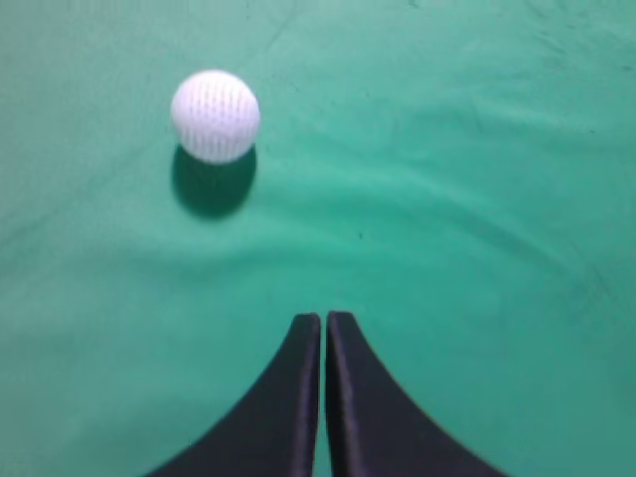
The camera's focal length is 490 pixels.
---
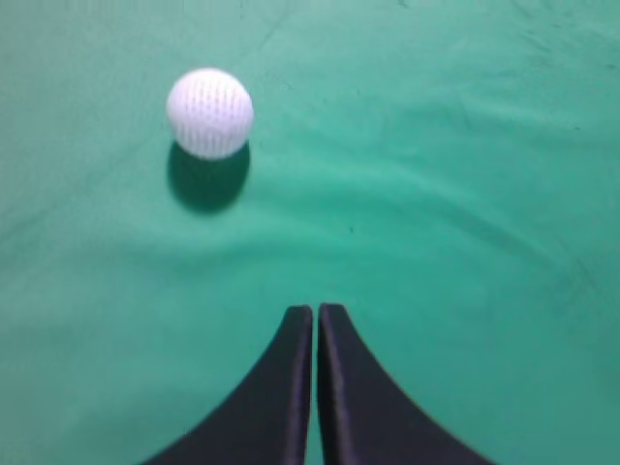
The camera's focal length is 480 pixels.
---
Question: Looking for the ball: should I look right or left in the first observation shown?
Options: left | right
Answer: left

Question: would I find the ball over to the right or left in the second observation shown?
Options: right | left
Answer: left

